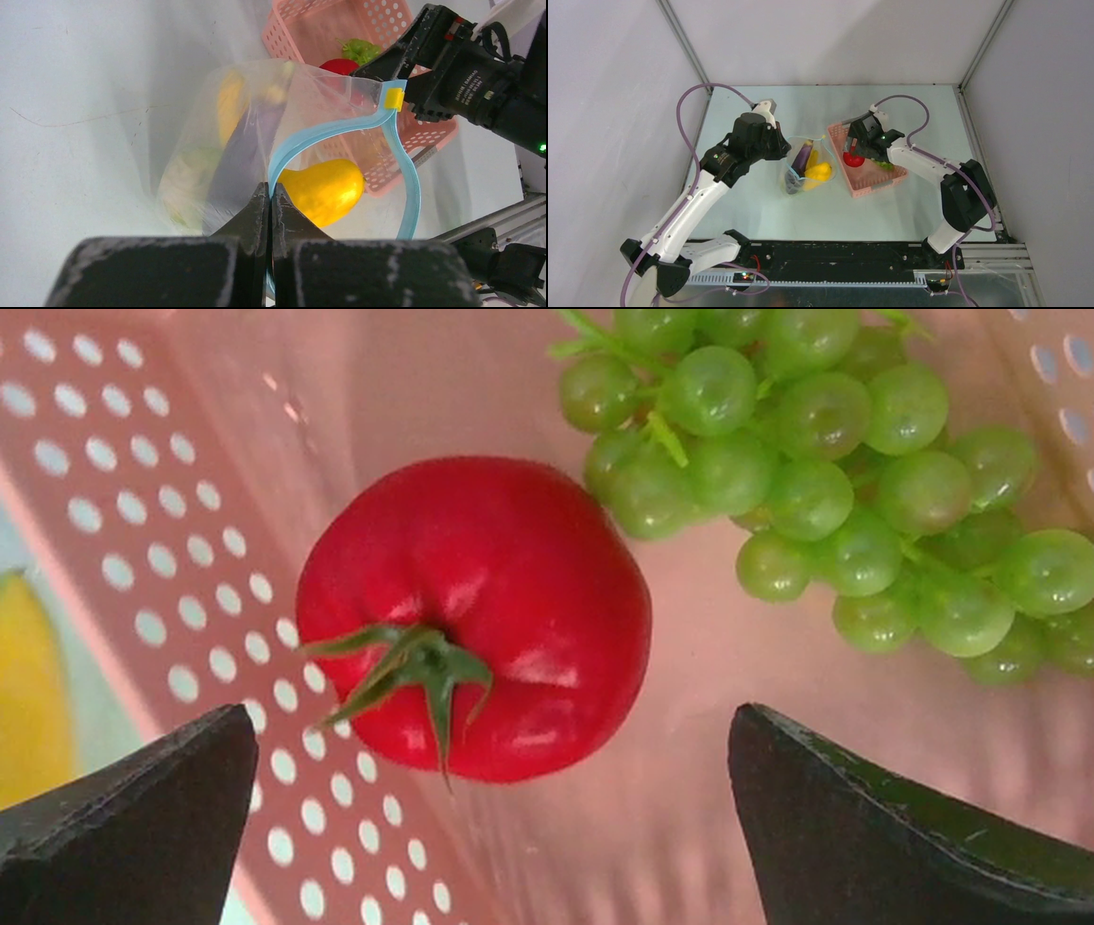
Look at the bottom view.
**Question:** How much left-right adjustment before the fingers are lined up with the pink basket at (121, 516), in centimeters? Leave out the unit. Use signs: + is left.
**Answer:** 9.0

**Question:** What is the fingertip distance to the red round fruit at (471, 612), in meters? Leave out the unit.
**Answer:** 0.029

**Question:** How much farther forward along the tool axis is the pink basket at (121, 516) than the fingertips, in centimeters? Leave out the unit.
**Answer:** 6.4

